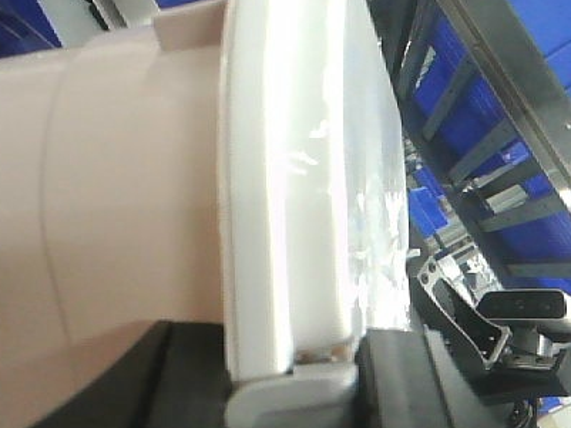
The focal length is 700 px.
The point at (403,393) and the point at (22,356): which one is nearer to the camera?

The point at (403,393).

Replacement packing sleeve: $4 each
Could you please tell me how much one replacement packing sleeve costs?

One replacement packing sleeve costs $4.

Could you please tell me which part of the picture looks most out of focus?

The dark shapes along the bottom

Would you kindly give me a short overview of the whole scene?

A large, pale object with a glossy white band fills much of the view, very close to the camera. Behind it are bright blue surfaces and metal framework, with a black mechanical-looking part at the right. Blurred dark shapes appear along the bottom edge.

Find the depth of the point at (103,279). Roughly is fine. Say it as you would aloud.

Eleven centimetres.

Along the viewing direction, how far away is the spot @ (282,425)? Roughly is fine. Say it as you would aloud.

Nine centimetres.

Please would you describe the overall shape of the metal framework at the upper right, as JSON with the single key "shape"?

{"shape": "ladder-like"}

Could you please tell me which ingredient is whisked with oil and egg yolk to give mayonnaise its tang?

Vinegar or lemon juice

